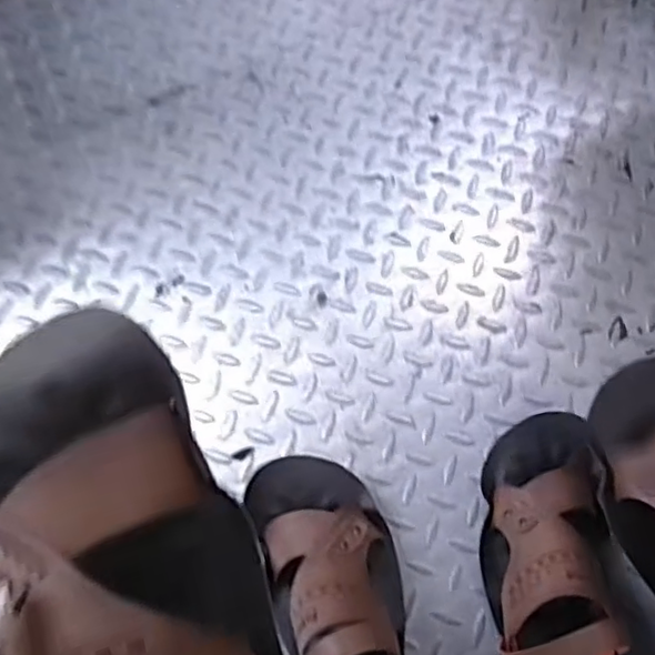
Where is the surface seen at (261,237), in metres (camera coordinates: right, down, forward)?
(-0.060, -0.093, 0.793)

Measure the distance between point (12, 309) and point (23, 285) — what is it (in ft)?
0.093

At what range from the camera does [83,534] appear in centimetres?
29.4

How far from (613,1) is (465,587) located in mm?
721

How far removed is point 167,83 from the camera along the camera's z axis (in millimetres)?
933

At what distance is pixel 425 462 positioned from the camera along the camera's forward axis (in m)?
0.637

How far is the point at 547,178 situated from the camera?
74.9cm

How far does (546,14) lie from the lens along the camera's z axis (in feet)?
2.797

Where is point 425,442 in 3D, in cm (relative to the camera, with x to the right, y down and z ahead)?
(9.7, 11.0, 64.6)

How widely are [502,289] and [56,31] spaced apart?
2.205 ft

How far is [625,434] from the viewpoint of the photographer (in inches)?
18.94

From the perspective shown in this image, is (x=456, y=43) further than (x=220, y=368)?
Yes

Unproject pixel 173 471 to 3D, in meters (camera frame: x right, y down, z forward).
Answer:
(-0.062, 0.064, 0.318)

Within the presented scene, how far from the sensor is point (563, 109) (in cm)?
78.7

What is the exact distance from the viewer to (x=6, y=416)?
0.325m

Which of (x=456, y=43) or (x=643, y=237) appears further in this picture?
(x=456, y=43)

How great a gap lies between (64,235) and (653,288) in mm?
632

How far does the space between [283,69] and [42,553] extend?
73.2 centimetres

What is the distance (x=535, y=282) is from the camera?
27.41 inches

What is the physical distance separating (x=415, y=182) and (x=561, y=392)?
0.295m
